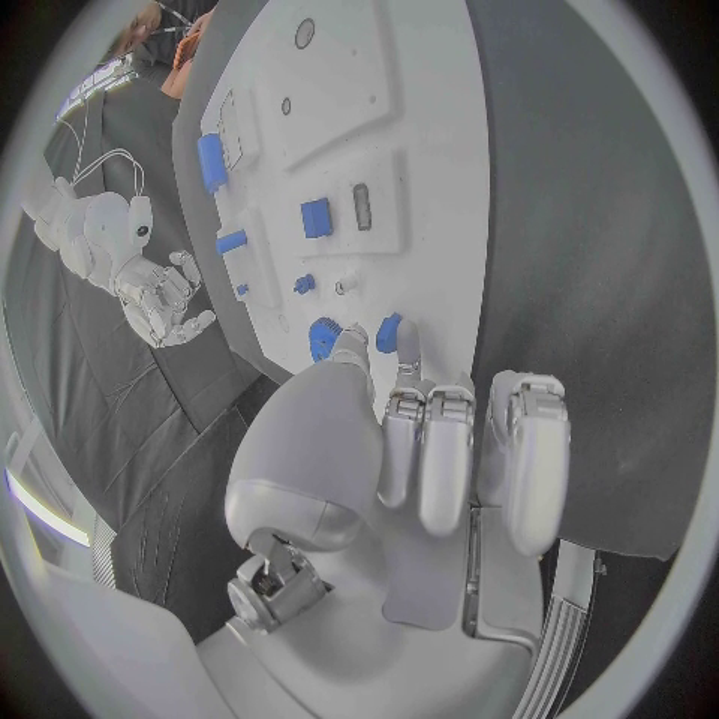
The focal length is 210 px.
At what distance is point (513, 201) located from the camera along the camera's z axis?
7.8 cm

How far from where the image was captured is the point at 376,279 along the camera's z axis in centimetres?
15.1

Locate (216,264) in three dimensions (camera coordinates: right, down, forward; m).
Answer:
(-0.337, -0.178, 0.376)

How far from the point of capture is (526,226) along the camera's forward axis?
0.259ft

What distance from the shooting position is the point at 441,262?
0.116 meters

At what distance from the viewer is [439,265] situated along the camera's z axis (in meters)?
0.117

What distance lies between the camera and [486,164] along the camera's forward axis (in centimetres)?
7.4

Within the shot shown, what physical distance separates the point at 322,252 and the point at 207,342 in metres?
1.149

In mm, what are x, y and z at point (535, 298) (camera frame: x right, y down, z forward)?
(100, -29, 91)

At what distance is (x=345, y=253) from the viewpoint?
15.6 cm

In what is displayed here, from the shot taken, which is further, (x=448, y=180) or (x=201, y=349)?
(x=201, y=349)

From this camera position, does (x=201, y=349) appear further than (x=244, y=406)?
No

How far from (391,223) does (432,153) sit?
0.042m

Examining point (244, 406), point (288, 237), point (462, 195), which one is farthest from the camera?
point (244, 406)

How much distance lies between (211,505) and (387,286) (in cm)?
105.5

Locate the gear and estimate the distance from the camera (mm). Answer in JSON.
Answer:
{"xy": [321, 337], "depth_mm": 204}

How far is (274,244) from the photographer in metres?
0.205

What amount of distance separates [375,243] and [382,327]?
0.048m
